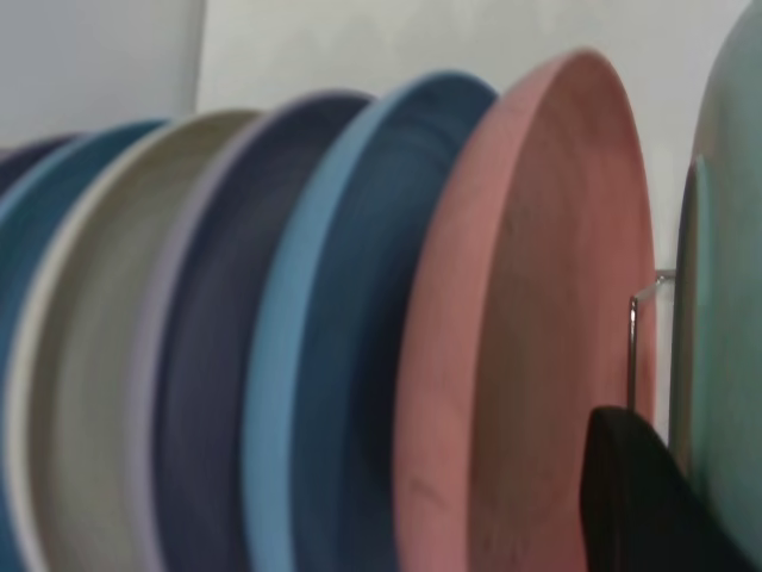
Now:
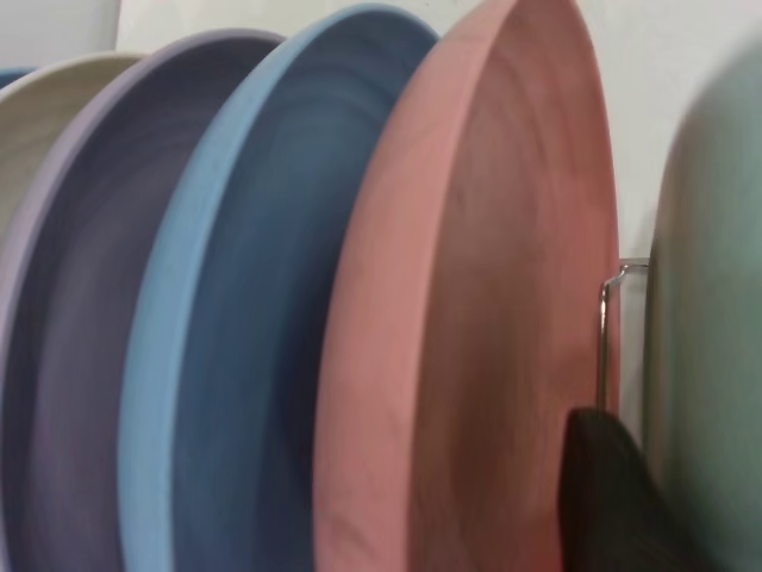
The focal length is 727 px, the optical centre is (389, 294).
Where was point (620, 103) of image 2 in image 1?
[657, 125]
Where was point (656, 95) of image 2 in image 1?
[689, 118]
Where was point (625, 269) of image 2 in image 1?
[661, 280]
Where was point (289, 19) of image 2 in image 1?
[352, 60]
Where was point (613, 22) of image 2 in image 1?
[648, 52]
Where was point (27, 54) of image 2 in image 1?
[120, 99]
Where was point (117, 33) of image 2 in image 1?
[199, 78]
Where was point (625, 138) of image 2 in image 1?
[662, 157]
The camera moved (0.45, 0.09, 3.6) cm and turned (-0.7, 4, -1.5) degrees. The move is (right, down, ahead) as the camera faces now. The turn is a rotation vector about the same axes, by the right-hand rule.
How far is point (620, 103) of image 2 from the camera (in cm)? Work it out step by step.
In image 1: (657, 125)
Lens distortion: small
Corrected for the turn = (657, 125) rotated by (0.7, -4, 1.5) degrees = (606, 126)
Shift in y = 126 - 103 = 23 px
Pixels from centre = 126 - 294 = -168 px
Depth = (focal length × move down - pixels from centre × move ahead) / shift = (727 × 0.09 - (-168) × 3.6) / 23 = (65.43 - (-604.8)) / 23 = 670.23 / 23 = 29.1 cm
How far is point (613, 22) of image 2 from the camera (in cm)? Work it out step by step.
In image 1: (648, 52)
Lens distortion: small
Corrected for the turn = (648, 52) rotated by (0.7, -4, 1.5) degrees = (599, 54)
Shift in y = 54 - 22 = 32 px
Pixels from centre = 54 - 294 = -240 px
Depth = (focal length × move down - pixels from centre × move ahead) / shift = (727 × 0.09 - (-240) × 3.6) / 32 = (65.43 - (-864)) / 32 = 929.43 / 32 = 29.0 cm
